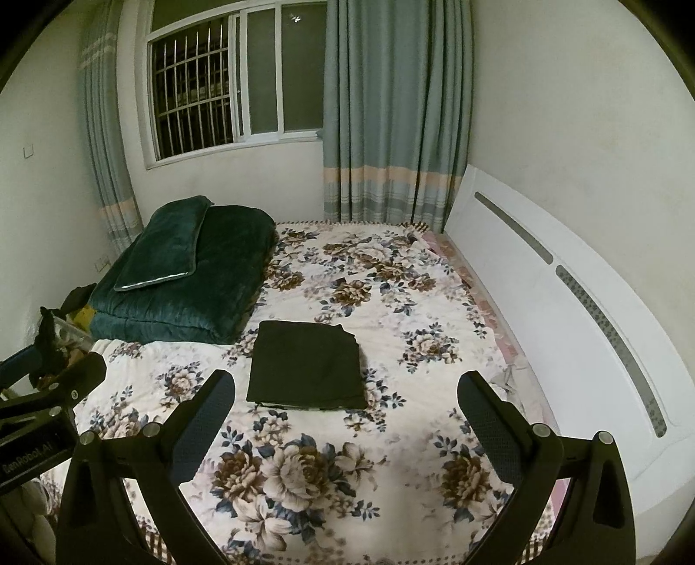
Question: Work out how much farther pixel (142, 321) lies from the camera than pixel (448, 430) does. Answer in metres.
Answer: 0.198 metres

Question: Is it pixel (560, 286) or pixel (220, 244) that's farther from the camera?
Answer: pixel (220, 244)

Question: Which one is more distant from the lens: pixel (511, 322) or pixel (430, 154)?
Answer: pixel (430, 154)

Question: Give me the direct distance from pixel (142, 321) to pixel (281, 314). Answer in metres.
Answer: 0.608 metres

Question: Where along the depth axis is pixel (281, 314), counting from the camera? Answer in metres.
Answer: 0.992 metres

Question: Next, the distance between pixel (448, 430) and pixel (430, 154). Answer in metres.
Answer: 1.512 metres

